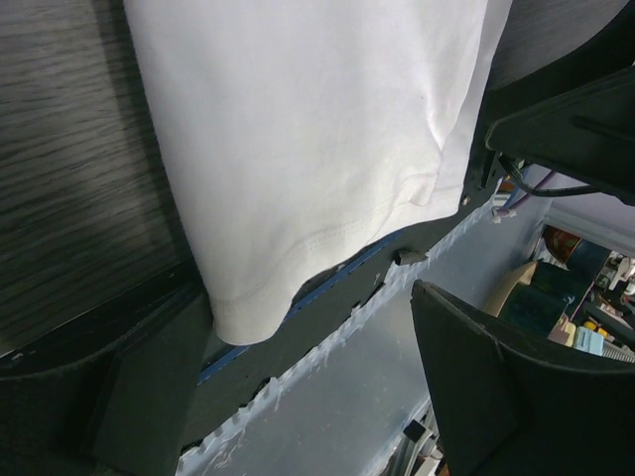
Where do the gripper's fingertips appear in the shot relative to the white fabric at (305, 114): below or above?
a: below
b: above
a
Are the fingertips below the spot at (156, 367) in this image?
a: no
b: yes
a
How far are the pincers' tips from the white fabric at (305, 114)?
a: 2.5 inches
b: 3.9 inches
a
